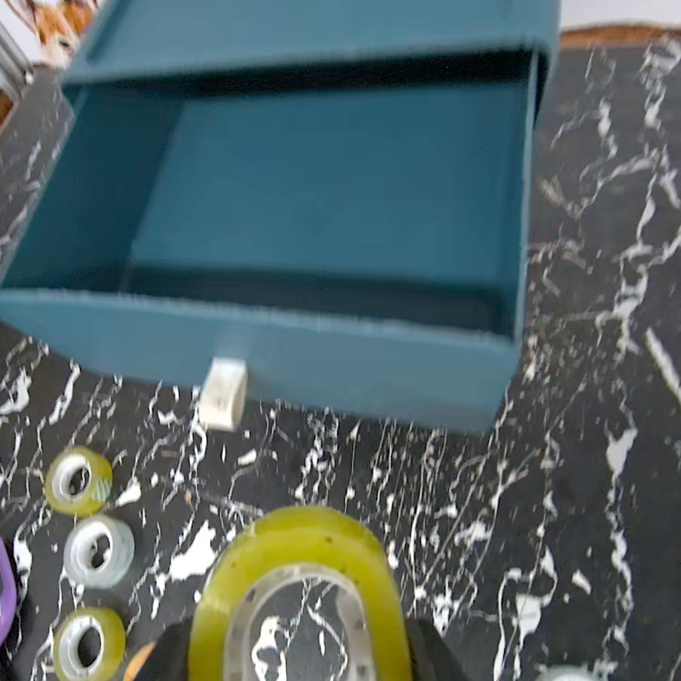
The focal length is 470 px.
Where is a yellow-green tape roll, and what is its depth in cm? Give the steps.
Position in the image: (300, 540)
Opposite edges: (189, 650), (408, 648)
Apparent size = √((408 - 189)² + (650 - 648)²) = 219 px
True size ≈ 3.8 cm
Depth = focal length × true size / apparent size = 470 × 3.8 / 219 = 8.2 cm
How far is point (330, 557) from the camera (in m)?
0.085
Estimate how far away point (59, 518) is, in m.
0.381
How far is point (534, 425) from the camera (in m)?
0.311
